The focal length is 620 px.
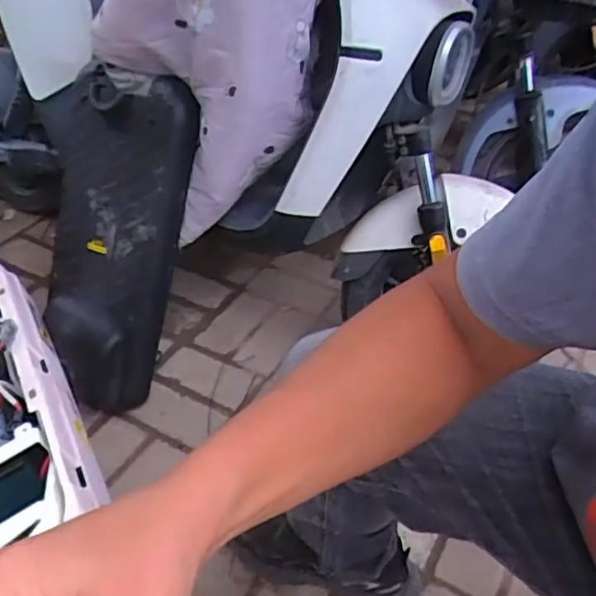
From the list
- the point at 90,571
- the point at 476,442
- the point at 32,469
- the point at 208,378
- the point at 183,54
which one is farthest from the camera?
the point at 208,378

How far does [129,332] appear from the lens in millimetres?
1030

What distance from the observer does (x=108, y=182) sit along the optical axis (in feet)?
3.220

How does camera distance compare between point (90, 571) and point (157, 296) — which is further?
point (157, 296)

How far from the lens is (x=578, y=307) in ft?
1.085

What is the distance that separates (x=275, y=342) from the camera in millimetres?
1222

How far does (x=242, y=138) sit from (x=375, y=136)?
0.695 feet

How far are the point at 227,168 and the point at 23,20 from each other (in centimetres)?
52.1

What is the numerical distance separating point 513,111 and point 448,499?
3.180 feet

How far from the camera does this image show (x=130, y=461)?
101.7 cm

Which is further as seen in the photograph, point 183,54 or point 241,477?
point 183,54

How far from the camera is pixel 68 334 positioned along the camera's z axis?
1.074 metres

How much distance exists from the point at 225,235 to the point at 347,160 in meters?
0.254

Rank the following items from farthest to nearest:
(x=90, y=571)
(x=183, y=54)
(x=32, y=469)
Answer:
(x=183, y=54), (x=32, y=469), (x=90, y=571)

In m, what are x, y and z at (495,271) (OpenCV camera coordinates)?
(0.113, -0.015, 0.352)

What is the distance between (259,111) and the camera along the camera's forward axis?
0.844 metres

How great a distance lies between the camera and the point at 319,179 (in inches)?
36.92

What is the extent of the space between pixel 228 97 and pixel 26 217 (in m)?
0.900

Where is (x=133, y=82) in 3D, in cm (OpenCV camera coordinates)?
(-24.9, -32.7, 93.4)

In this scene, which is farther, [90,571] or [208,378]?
[208,378]

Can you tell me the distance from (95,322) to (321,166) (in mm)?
462

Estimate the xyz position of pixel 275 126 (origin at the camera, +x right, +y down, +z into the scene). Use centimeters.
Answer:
(-3.2, -24.5, 88.2)

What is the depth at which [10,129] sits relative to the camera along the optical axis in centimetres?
132.2
